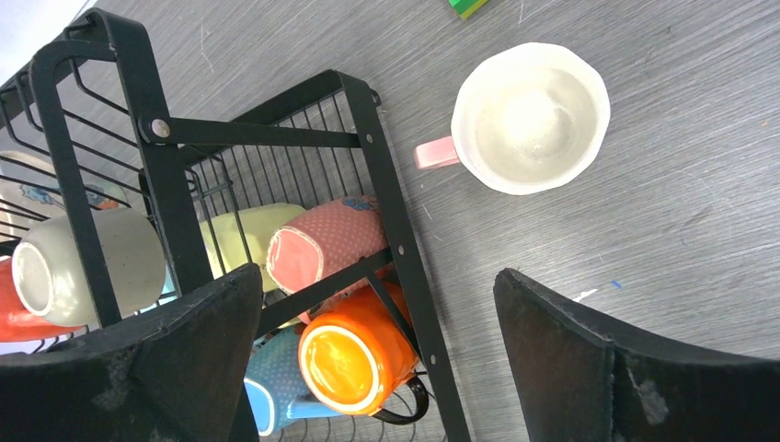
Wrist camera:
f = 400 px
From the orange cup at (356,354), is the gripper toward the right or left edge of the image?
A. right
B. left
A
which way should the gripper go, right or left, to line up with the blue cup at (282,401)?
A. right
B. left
B
